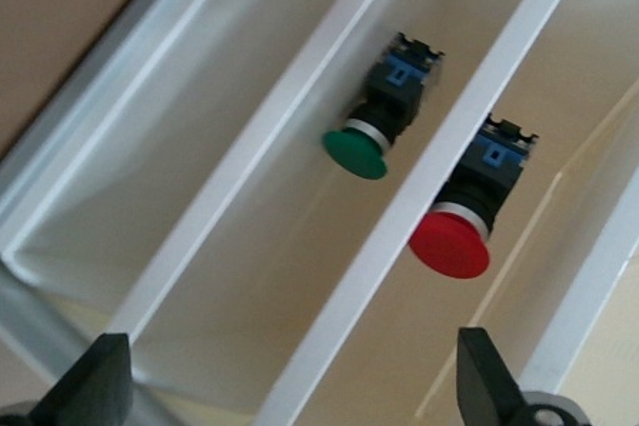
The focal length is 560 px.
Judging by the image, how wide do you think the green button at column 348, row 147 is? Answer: approx. 4 cm
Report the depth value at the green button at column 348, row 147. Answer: approx. 29 cm
